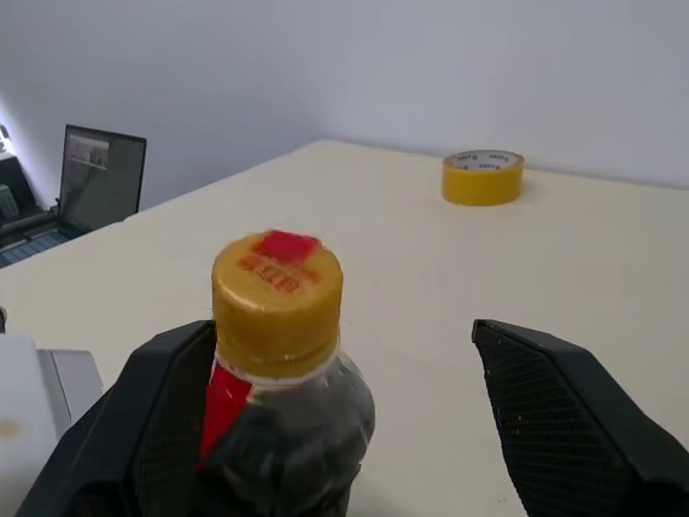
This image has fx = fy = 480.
Query: Sweeping your gaze down the frame from its upper edge, which would you notice first, the open laptop or the yellowish cap at pixel (276, 301)?
[A] the yellowish cap
[B] the open laptop
Result: B
Query: Rotate this picture by 180°. Which side is the open laptop on relative to the yellowish cap at pixel (276, 301), right or left?
[A] right
[B] left
Result: A
Query: Sorting objects by depth in ascending order, with depth measured from the camera, which comes first, the open laptop or the yellowish cap at pixel (276, 301)?
[A] the yellowish cap
[B] the open laptop
Result: A
Query: For an observer way out past the yellowish cap at pixel (276, 301) and the open laptop, facing the camera, which would be the foreground object, the open laptop or the yellowish cap at pixel (276, 301)?
[A] the open laptop
[B] the yellowish cap
Result: A
Query: To move the view from the yellowish cap at pixel (276, 301) over to the open laptop, should the camera pan left or right?
[A] left
[B] right
Result: A
